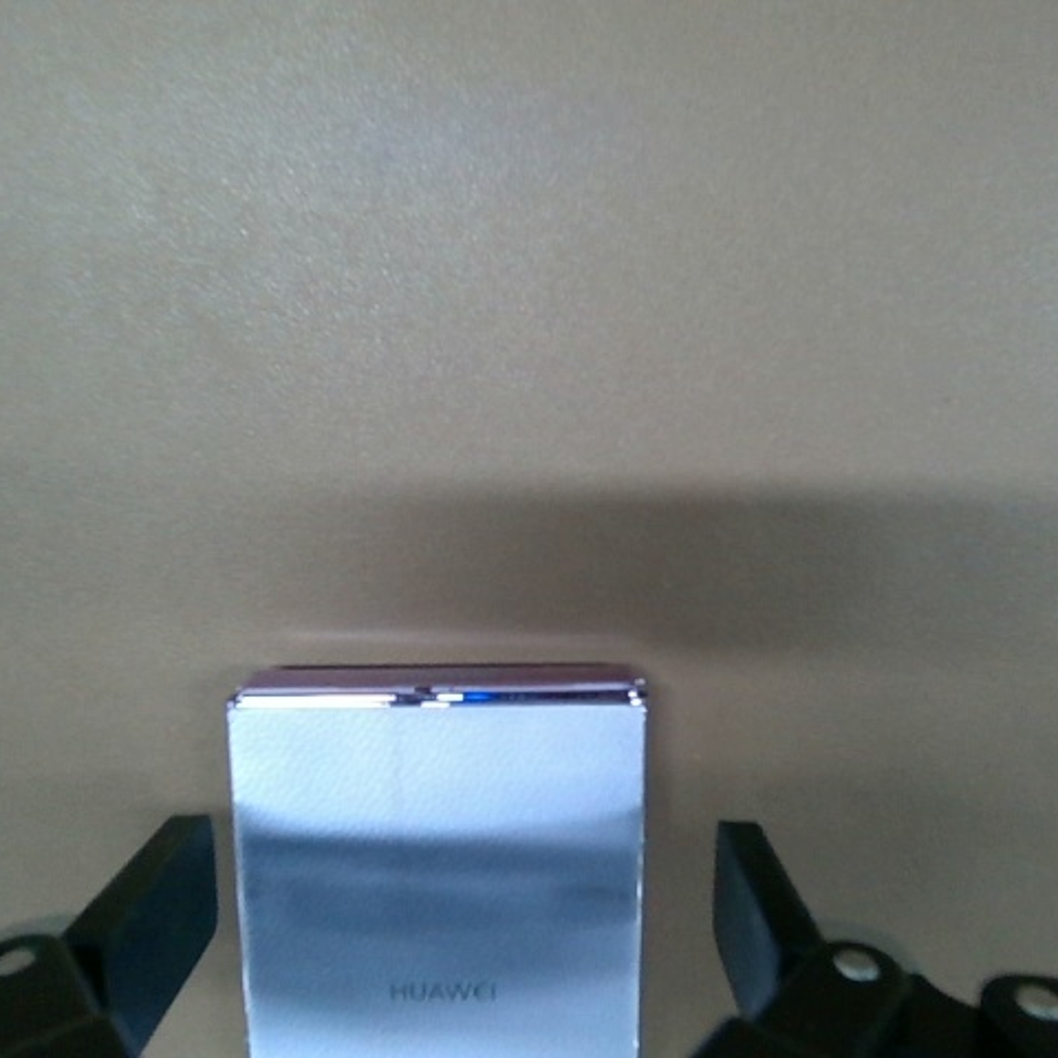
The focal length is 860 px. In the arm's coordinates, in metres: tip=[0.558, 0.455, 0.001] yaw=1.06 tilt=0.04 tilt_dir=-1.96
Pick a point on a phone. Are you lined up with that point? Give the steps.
Phone: at (437, 862)
Going straight down, the gripper lands at: (474, 842)
Offset right in the image: about -0.006 m
Offset up in the image: about 0.002 m
Image right, in the arm's axes = (cos(yaw), sin(yaw)) = (cos(1.06), sin(1.06)) = (0.489, 0.872)
Image up, in the arm's axes = (-sin(yaw), cos(yaw)) = (-0.872, 0.489)
Move = offset right * image right + offset up * image up = -0.006 * (0.489, 0.872) + 0.002 * (-0.872, 0.489) = (-0.005, -0.004) m
Target = tip + move = (0.558, 0.455) + (-0.005, -0.004) = (0.553, 0.451) m
Length of the move = sqrt((-0.005)^2 + (-0.004)^2) = 0.006 m
Lined up (within 0.02 m)? 0.006 < 0.02, so yes
